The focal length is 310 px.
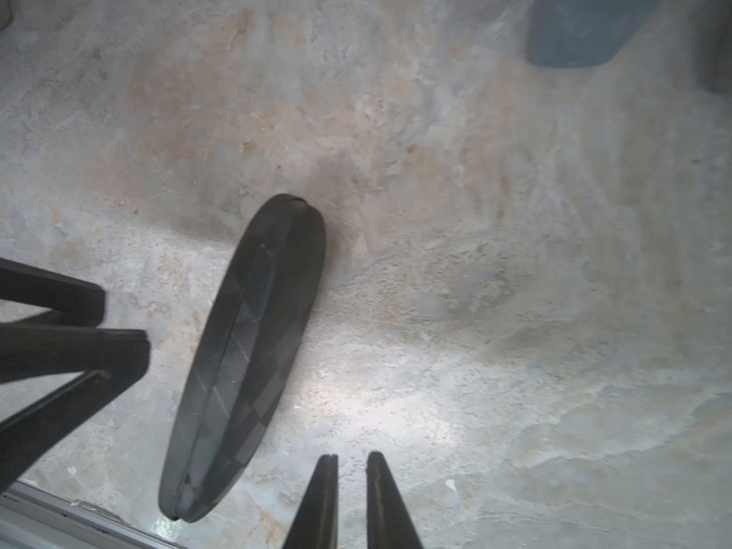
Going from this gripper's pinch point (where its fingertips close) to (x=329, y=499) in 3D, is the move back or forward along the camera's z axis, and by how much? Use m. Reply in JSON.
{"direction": "back", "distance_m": 0.022}

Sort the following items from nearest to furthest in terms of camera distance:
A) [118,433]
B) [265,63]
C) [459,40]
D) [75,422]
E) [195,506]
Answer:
[75,422] < [195,506] < [459,40] < [265,63] < [118,433]

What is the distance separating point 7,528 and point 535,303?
43.1 centimetres

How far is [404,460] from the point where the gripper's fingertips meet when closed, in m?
0.098

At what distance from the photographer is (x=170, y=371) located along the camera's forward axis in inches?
7.93

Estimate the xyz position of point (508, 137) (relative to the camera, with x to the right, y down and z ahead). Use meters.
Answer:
(0.070, -0.063, 0.157)

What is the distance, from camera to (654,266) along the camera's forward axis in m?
0.149

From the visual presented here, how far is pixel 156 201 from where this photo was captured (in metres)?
0.198

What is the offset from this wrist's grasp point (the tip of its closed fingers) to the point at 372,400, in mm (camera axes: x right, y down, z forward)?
(7, 15, 83)

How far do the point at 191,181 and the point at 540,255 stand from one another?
20.5cm

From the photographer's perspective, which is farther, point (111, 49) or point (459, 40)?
point (111, 49)

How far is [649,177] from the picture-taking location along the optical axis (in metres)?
0.148

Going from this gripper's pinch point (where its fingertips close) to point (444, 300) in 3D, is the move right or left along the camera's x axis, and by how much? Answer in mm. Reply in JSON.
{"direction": "right", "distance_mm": 45}

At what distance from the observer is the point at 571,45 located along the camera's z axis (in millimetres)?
132

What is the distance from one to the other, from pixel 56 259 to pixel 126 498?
0.565 feet

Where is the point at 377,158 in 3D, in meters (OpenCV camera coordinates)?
(0.006, -0.058, 0.170)

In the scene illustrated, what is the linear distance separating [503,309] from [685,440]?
99mm

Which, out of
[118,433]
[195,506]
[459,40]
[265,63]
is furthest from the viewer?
[118,433]

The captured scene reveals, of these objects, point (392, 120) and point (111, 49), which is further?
point (111, 49)

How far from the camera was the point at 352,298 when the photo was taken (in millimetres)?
176

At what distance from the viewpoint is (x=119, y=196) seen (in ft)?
0.666

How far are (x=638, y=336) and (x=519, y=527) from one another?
11.2 centimetres

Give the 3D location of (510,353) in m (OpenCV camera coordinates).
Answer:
(0.075, 0.039, 0.162)

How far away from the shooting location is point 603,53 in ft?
0.446

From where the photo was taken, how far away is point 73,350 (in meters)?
0.104

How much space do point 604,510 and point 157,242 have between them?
0.294 metres

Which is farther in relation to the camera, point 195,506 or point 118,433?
point 118,433
